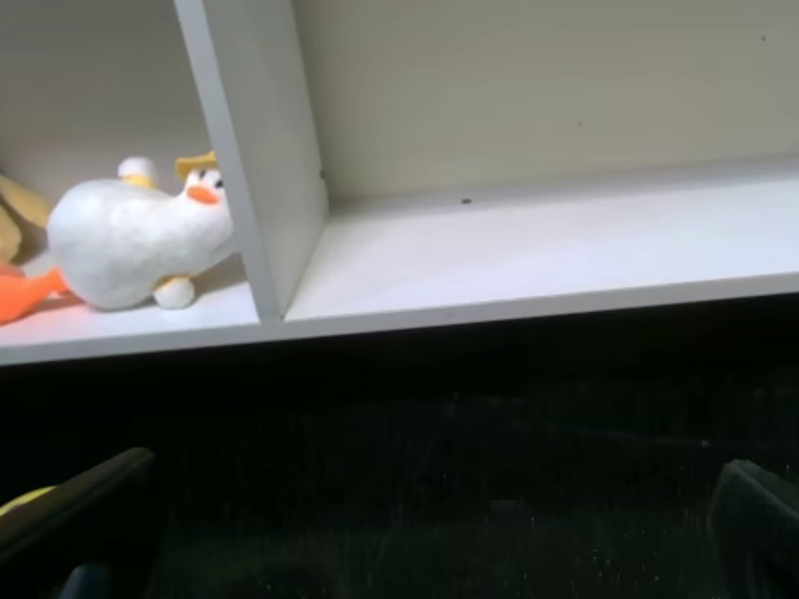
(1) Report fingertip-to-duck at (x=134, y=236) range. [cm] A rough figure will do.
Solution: About 28 cm.
